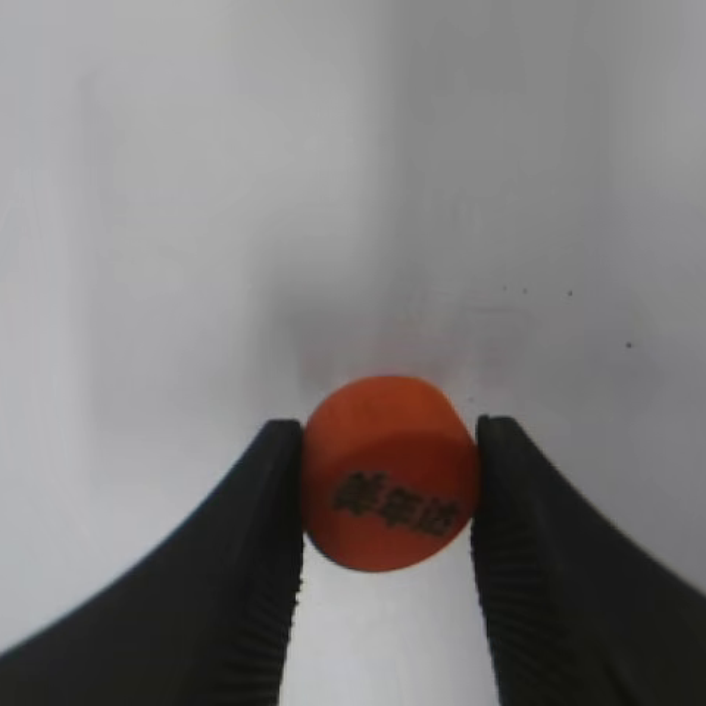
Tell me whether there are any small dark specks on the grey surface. Yes, there are a few.
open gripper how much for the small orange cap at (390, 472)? Around 1.0 inches.
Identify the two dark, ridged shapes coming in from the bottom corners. They are the fingers of the gripper.
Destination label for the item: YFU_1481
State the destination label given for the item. The destination label is YFU_1481.
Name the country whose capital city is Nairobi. Kenya
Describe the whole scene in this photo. Two dark gripper fingers reach in from the bottom of the view, with a round orange object between their tips. The object has dark characters printed on it. Behind it is a plain, pale grey surface with soft shadows and a few small dark specks.
